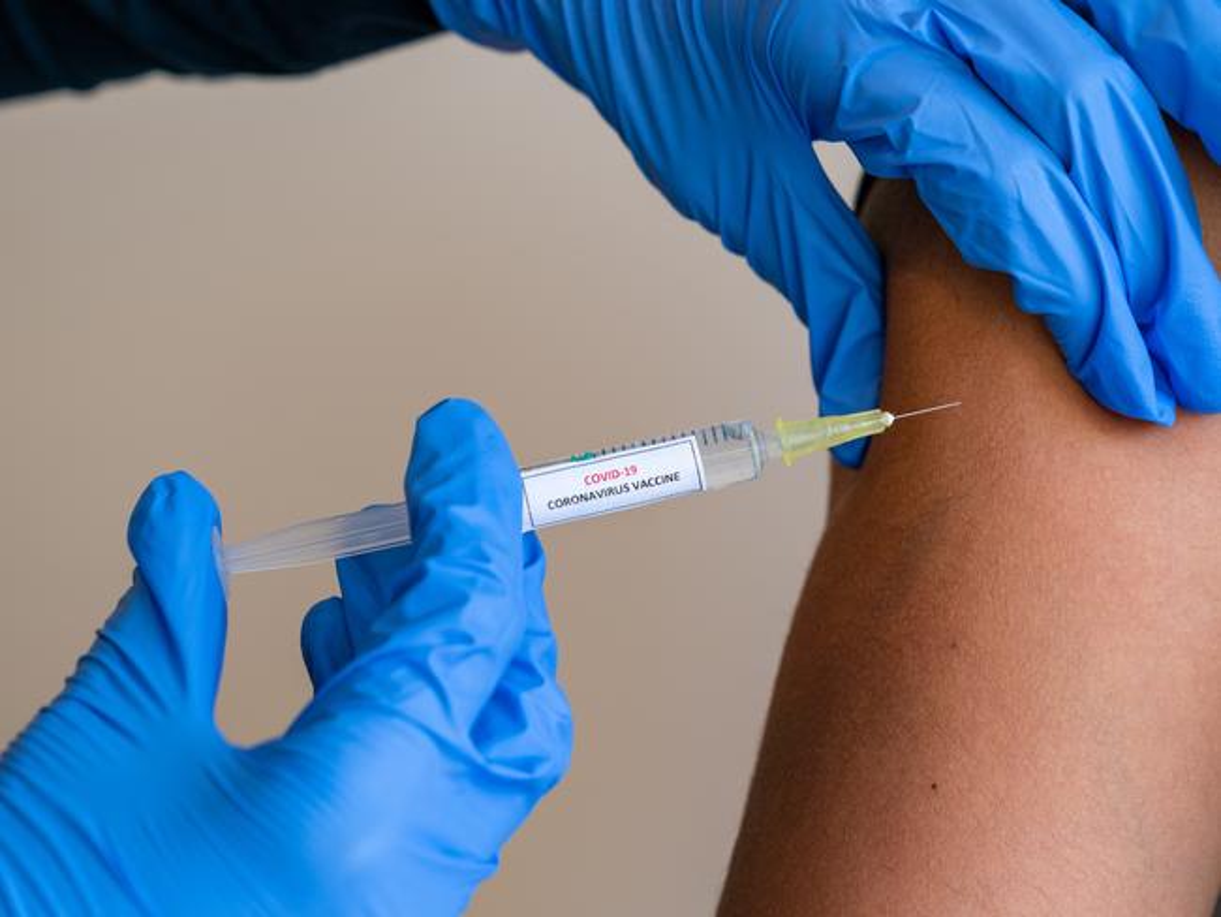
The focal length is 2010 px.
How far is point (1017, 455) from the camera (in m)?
0.359
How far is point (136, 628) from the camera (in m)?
0.353
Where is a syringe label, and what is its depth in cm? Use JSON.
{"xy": [611, 481], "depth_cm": 35.8}
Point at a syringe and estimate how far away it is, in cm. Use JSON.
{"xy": [581, 487], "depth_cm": 35.9}
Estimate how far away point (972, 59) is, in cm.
36.8
